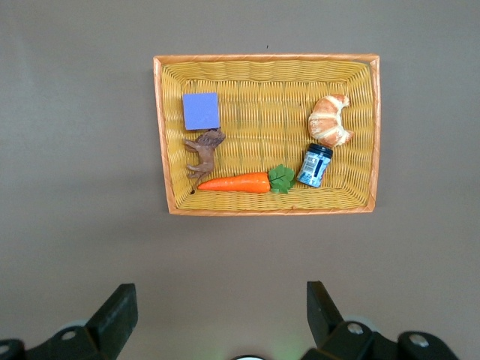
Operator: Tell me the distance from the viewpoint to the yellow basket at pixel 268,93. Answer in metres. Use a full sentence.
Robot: The z-distance from the camera to the yellow basket at pixel 268,93 is 0.563 metres.
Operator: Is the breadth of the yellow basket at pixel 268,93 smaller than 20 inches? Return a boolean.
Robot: True
